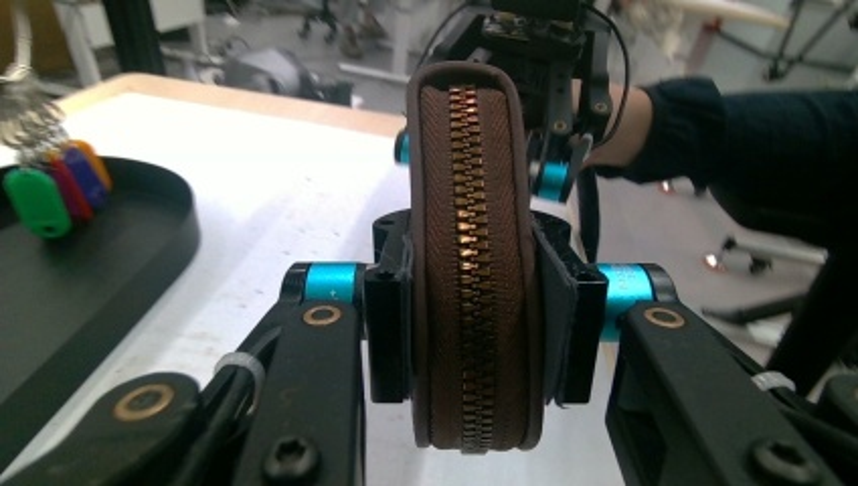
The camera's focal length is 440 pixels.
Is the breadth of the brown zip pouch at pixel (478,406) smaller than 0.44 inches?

Nope

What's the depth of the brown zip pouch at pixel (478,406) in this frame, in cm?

9.1 centimetres

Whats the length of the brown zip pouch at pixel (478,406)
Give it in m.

0.092 metres

